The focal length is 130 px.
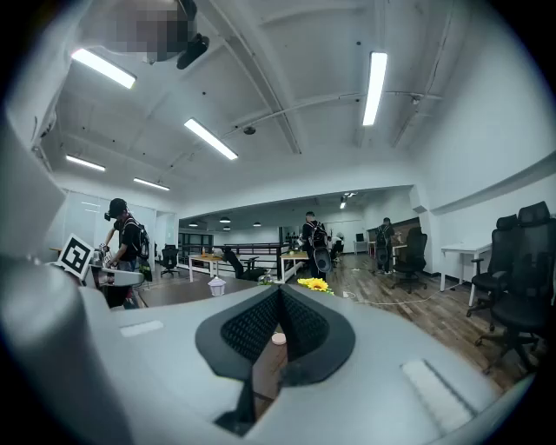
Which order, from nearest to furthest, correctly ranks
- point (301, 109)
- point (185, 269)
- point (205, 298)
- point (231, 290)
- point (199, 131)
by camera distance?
point (205, 298), point (231, 290), point (199, 131), point (301, 109), point (185, 269)

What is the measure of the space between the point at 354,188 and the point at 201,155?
13.253ft

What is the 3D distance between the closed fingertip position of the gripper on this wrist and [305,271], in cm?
436.6

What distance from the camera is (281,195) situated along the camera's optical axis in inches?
128.90

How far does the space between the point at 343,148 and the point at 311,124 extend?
3.392 ft

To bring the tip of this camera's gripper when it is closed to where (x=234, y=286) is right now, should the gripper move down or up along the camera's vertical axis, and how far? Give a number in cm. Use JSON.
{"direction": "down", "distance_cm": 48.1}

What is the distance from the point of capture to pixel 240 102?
1821 mm

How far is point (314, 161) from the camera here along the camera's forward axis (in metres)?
3.032

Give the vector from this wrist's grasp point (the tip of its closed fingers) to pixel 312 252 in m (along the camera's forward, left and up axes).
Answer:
(2.231, -0.600, -0.544)

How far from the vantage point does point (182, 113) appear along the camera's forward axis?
1.799 meters

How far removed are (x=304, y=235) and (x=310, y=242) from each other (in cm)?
19.9

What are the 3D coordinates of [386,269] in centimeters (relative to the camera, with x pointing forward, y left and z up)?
(294.6, -297.2, -139.6)

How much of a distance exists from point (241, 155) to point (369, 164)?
325.7 centimetres

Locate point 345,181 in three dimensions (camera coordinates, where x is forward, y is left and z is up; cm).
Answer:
(271.4, -147.2, 88.3)

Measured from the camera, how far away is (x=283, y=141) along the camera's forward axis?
2.887 m

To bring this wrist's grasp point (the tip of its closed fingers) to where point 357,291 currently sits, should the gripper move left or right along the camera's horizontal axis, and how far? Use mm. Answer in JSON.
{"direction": "right", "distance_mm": 1515}

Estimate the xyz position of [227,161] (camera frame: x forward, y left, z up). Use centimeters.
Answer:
(354.8, 158.4, 176.2)

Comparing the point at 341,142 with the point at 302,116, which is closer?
the point at 302,116

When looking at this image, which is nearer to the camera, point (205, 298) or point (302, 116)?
point (205, 298)

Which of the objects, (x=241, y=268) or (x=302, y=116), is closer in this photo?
(x=302, y=116)

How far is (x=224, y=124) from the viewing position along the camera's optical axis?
229.4 cm

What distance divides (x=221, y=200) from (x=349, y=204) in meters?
4.756

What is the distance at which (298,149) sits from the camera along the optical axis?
117.64 inches

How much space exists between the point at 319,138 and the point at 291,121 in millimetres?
851

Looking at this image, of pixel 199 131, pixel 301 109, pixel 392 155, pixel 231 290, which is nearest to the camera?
pixel 231 290

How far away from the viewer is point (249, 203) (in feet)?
11.811

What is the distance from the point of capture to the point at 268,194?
11.167 feet
